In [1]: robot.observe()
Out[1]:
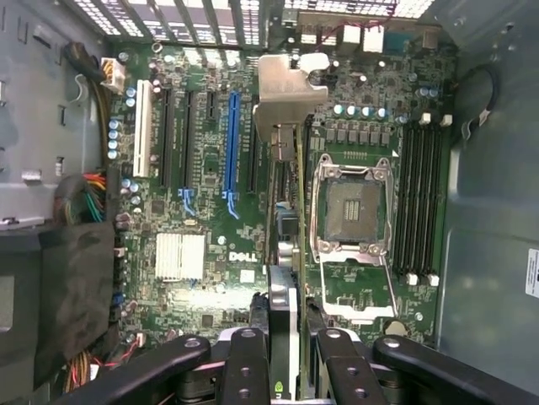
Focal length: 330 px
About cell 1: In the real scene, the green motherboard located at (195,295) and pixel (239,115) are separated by 0.175 m, point to point.
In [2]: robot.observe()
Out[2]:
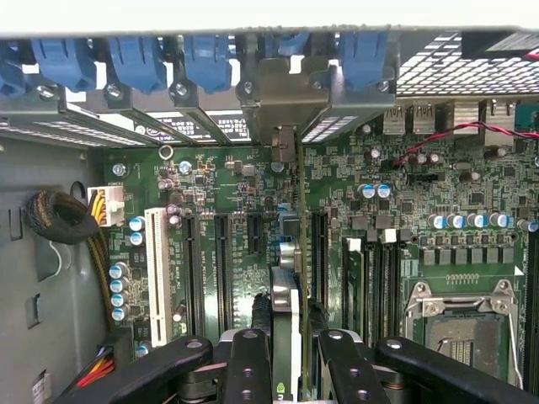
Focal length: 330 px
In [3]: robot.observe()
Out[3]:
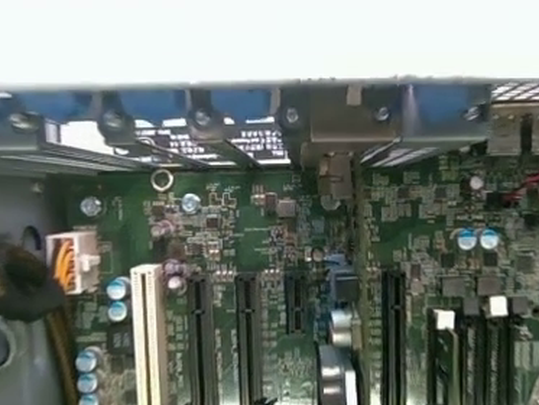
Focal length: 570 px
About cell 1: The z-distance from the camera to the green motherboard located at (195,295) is 0.316 m.
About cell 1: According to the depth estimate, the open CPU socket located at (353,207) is 0.314 m from the camera.
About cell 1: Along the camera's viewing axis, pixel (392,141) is 0.313 m out.
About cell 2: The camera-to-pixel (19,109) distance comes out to 0.100 m.
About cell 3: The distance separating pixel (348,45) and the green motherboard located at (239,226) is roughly 0.158 m.
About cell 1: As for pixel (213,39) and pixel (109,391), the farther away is pixel (213,39).
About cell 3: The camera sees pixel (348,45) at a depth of 0.090 m.
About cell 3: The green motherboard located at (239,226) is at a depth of 0.242 m.
